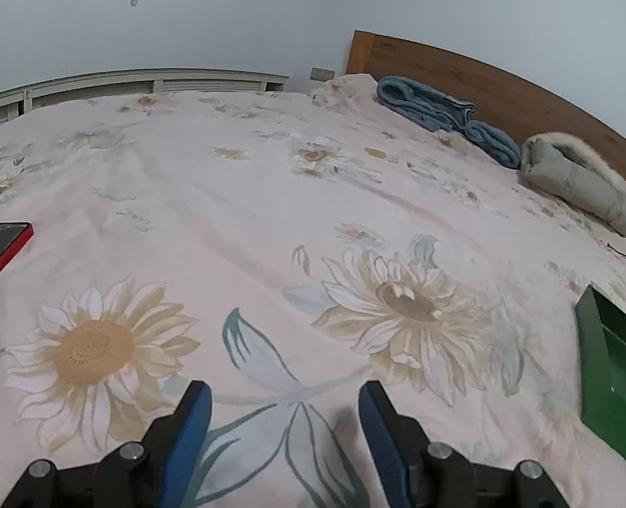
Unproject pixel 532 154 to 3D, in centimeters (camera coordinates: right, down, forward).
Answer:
(85.1, -41.5, 103.7)

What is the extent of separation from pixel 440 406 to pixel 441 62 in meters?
1.801

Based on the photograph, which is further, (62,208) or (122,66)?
(122,66)

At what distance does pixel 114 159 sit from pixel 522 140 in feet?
5.489

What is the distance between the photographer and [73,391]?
0.339 ft

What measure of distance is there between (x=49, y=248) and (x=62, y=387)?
130 mm

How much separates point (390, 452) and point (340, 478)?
4.2 cm

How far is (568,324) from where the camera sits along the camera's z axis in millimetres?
255

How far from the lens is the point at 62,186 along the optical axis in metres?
0.276

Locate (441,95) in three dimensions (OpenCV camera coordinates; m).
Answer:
(0.559, -0.700, 1.241)

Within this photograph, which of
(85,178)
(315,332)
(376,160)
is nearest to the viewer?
(315,332)

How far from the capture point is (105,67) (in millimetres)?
1055

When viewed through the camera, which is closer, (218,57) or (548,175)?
(548,175)

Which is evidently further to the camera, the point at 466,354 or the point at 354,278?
the point at 354,278

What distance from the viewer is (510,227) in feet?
1.551

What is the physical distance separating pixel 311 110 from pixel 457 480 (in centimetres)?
117.2

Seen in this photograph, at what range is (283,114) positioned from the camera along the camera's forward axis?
2.939 ft

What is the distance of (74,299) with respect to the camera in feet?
0.482

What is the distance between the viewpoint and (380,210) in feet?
1.172

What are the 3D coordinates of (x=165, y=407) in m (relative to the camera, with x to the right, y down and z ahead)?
(-0.059, 0.060, 0.112)

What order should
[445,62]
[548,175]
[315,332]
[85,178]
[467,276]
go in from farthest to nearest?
[445,62] → [548,175] → [85,178] → [467,276] → [315,332]

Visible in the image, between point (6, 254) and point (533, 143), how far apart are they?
1.507m

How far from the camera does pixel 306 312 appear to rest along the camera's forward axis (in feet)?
0.601
